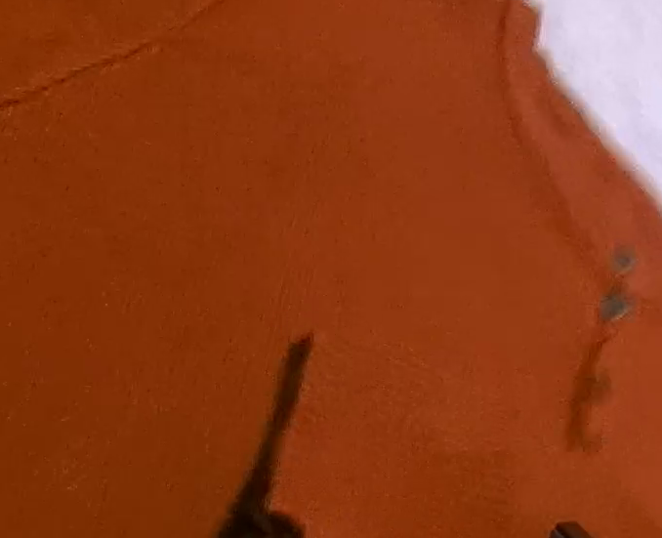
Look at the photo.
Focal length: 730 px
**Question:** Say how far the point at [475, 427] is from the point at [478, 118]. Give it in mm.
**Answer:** 116 millimeters

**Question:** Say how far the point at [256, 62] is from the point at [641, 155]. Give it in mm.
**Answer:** 244 millimeters

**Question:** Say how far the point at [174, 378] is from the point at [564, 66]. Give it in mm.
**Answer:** 262 millimeters

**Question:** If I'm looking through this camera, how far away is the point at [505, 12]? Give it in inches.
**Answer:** 11.4 inches

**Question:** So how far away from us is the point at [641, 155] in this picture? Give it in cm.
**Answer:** 36.1 centimeters

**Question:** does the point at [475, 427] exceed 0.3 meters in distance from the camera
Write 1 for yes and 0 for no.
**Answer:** 0

